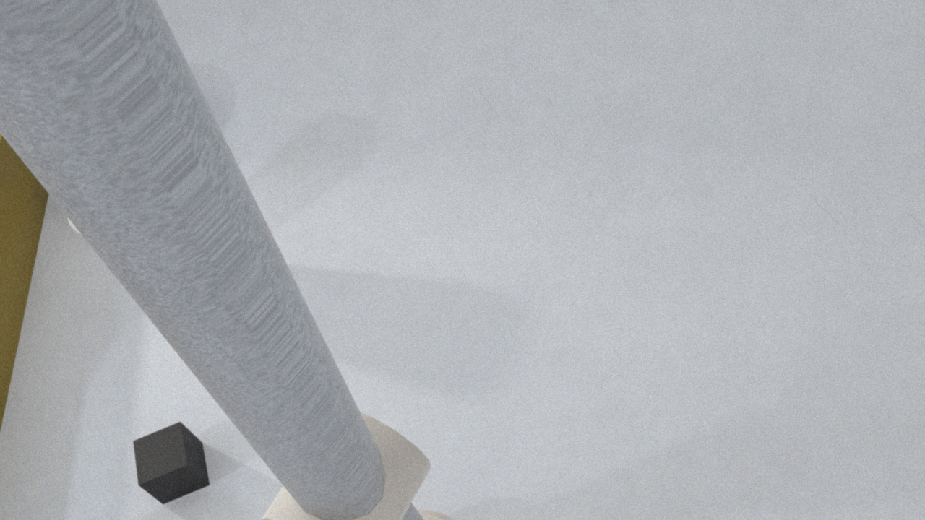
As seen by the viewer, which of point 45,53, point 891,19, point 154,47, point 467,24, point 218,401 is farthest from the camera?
point 467,24

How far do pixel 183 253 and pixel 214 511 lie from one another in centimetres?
46.2

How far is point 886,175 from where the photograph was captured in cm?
69.9

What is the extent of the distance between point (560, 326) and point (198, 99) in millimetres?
482

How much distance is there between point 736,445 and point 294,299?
0.39 m

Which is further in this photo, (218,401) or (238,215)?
(218,401)

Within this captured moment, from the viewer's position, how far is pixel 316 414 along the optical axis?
1.158ft

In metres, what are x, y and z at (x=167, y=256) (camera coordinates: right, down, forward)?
(-0.076, -0.001, 0.247)

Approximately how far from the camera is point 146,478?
0.65 m

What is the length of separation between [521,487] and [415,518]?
13.4 centimetres

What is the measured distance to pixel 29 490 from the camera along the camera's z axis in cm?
70.9

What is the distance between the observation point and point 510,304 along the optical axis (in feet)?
2.32

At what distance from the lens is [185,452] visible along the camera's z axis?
65.5cm

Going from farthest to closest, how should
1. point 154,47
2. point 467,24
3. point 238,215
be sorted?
point 467,24 > point 238,215 > point 154,47

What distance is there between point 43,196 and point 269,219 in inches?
9.36

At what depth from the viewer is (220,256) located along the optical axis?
0.850ft

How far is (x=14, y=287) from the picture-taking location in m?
0.81

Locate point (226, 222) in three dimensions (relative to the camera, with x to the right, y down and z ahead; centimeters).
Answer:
(-6.3, -1.0, 25.4)

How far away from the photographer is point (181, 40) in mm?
990

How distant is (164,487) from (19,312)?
0.823ft

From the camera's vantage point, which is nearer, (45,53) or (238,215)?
(45,53)

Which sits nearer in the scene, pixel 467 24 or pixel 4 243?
pixel 4 243

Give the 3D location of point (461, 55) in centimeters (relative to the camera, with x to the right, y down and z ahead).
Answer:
(-0.1, -18.9, 87.9)
